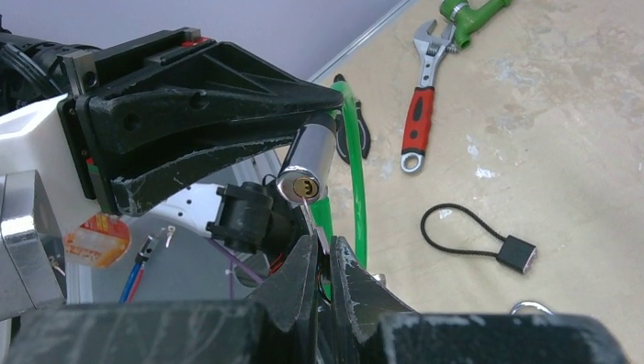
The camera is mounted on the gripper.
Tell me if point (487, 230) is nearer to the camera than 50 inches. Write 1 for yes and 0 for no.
1
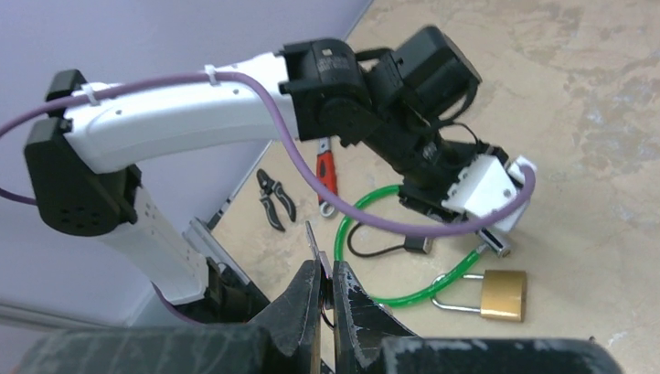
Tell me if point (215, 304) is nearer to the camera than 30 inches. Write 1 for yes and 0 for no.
1
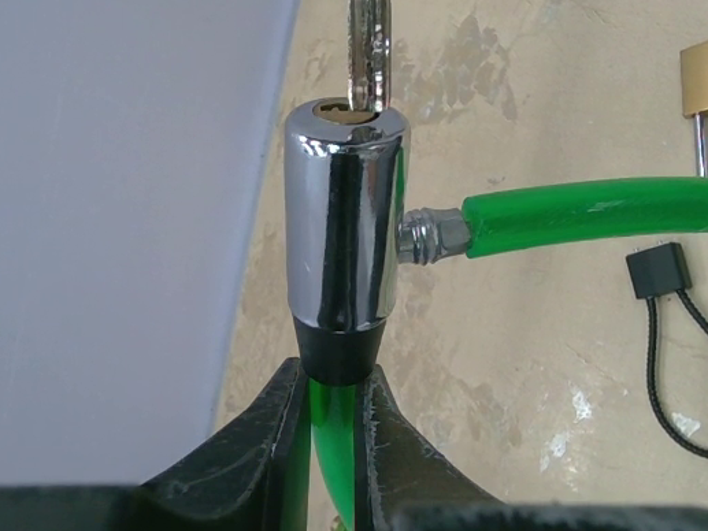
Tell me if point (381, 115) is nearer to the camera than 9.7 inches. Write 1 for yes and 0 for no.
1
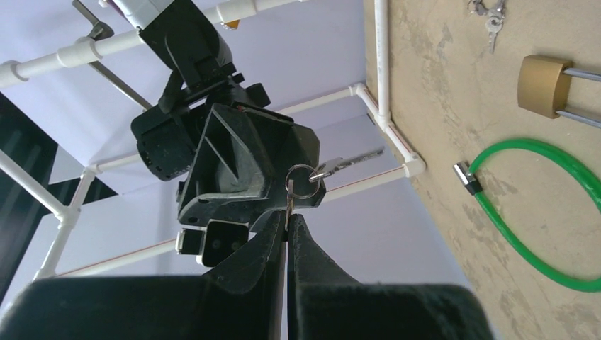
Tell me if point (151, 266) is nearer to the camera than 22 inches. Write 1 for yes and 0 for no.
0
